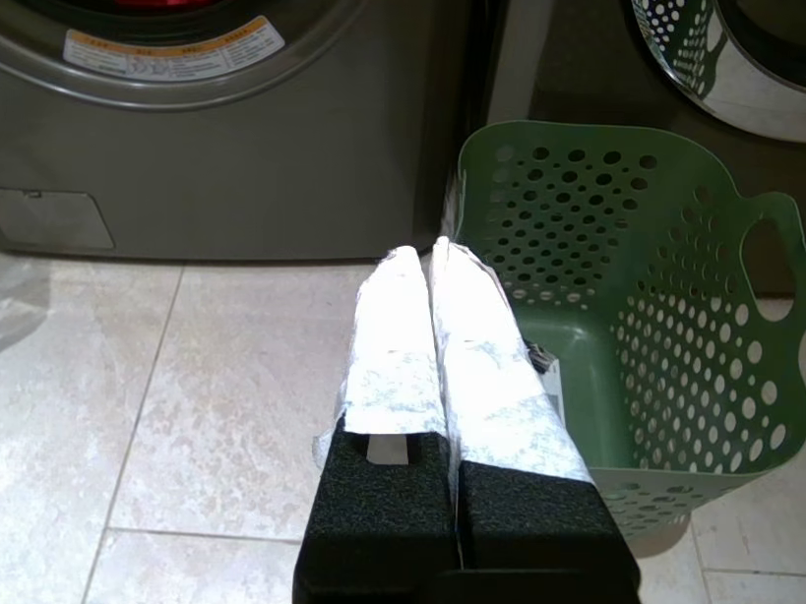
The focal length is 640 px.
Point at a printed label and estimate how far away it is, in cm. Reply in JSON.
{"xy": [198, 60], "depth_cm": 70.5}
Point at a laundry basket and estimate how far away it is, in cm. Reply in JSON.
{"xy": [609, 217], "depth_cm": 75.3}
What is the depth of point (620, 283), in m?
0.810
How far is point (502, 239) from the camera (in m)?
0.796
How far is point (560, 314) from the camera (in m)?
0.880
